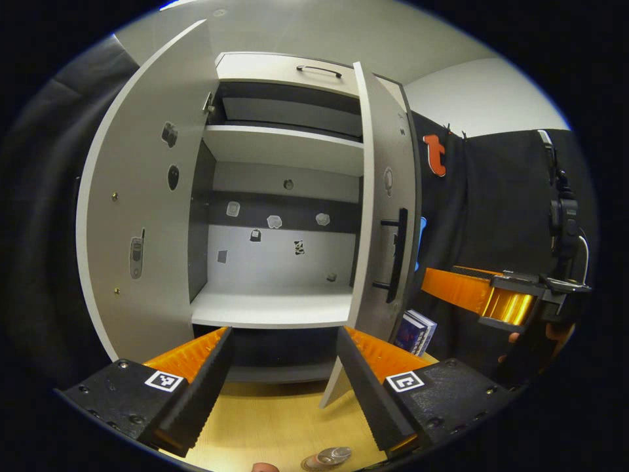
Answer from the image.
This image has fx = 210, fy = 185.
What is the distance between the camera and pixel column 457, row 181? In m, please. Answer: The camera is 0.881 metres from pixel column 457, row 181.
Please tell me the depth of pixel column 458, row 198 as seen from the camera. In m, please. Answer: It's roughly 0.886 metres from the lens.
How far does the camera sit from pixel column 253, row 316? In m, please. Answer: I'd say 0.394 metres.
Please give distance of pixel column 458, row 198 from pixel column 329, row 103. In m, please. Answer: Around 0.838 metres, point to point.
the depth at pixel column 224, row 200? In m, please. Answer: Roughly 0.588 metres.
